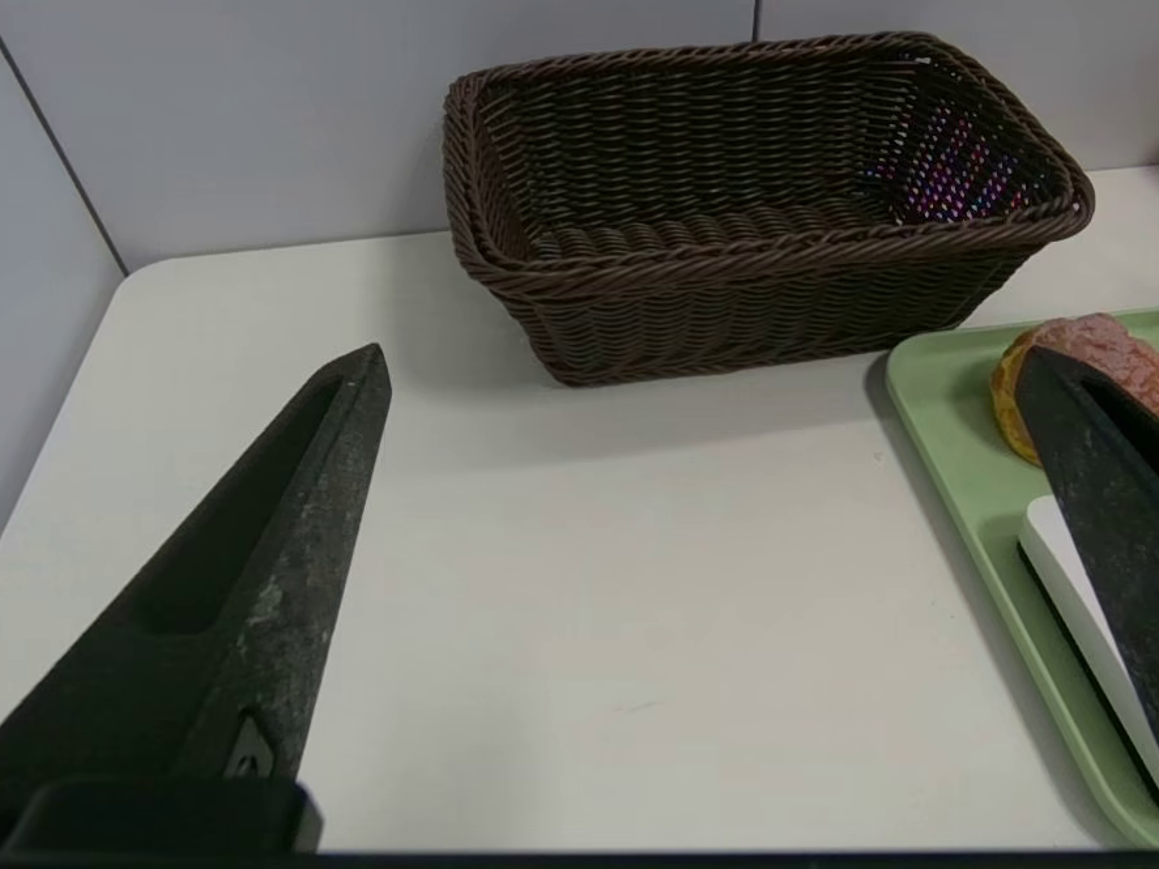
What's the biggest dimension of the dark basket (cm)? Maybe 29.3 cm.
